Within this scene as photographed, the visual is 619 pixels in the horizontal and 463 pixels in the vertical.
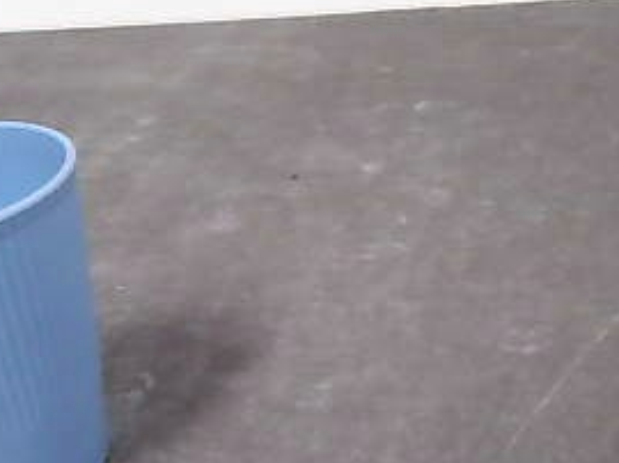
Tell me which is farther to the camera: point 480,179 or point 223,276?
point 480,179

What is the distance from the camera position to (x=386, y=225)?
46.8cm

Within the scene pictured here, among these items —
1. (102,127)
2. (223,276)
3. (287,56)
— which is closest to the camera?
(223,276)

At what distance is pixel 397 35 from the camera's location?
708 mm

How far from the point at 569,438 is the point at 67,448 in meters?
0.157

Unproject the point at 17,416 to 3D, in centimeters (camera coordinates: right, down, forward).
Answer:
(-8.5, 5.3, 29.6)

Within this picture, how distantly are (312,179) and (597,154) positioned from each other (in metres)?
0.139

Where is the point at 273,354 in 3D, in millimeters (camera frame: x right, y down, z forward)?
(-13, 46, 387)

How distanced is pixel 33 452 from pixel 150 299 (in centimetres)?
13.6

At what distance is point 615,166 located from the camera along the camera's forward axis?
491 millimetres

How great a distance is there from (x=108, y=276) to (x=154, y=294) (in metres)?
0.031

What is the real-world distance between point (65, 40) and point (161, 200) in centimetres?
31.6

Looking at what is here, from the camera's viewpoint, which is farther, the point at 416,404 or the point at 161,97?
the point at 161,97

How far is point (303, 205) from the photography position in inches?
19.63

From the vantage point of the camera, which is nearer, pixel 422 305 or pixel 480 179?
pixel 422 305

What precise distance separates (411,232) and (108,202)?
6.42 inches

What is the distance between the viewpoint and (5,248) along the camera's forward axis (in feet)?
0.863

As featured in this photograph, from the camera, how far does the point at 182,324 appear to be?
414mm

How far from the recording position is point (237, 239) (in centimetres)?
47.5

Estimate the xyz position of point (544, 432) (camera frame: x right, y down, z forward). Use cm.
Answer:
(7.6, 6.4, 32.8)

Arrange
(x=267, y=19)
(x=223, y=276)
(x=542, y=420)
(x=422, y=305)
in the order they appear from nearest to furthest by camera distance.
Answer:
(x=542, y=420) < (x=422, y=305) < (x=223, y=276) < (x=267, y=19)

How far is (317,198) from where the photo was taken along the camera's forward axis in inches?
19.77

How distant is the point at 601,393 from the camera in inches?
13.43
